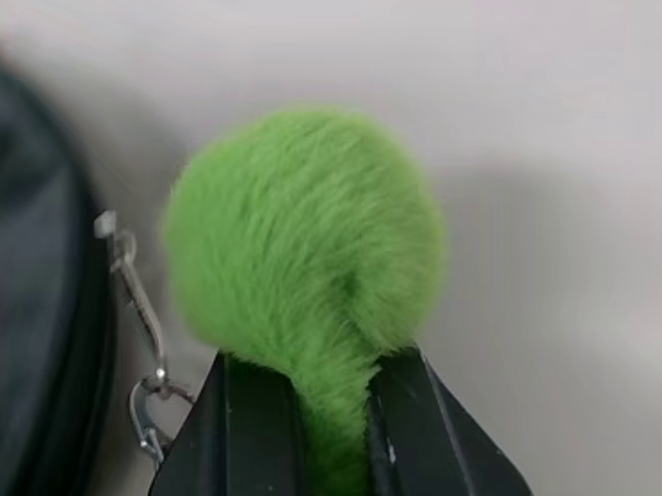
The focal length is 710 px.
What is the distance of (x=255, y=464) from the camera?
0.06m

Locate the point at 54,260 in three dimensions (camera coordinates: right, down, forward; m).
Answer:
(-0.047, 0.002, 0.114)

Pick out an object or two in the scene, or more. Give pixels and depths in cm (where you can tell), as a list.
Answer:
- green pom-pom (305, 233): 7.5 cm
- metal clip (155, 333)

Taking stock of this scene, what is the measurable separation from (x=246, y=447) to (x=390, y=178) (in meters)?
0.03

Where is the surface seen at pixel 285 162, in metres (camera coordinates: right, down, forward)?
(-0.005, -0.009, 0.078)

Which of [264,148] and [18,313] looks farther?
[18,313]

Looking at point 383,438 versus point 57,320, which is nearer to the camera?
point 383,438

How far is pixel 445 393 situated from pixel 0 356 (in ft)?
0.24

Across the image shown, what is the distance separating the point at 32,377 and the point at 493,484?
0.254 feet

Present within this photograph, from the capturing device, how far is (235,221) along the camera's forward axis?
7.7 centimetres

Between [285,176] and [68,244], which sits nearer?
[285,176]

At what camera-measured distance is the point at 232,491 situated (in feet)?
0.20

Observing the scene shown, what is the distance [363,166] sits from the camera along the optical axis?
79 mm

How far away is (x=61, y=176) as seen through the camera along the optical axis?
12.6 cm

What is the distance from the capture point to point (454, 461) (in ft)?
0.22

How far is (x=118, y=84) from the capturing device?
0.16 meters

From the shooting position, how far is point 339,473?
0.233 ft
